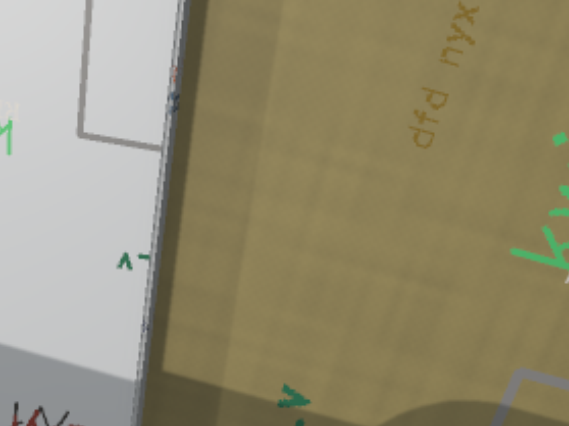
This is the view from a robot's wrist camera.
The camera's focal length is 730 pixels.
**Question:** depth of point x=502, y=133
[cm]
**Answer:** 15.8 cm from the camera.

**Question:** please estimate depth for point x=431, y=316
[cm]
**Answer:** 16.9 cm, roughly.

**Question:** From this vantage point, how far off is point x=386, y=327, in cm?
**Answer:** It's 17.0 cm away.

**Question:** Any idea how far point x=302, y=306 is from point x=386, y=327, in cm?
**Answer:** I get 2.0 cm.

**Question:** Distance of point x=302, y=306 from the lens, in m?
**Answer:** Roughly 0.170 m.

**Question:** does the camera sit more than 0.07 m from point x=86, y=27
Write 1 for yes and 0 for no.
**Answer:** 1

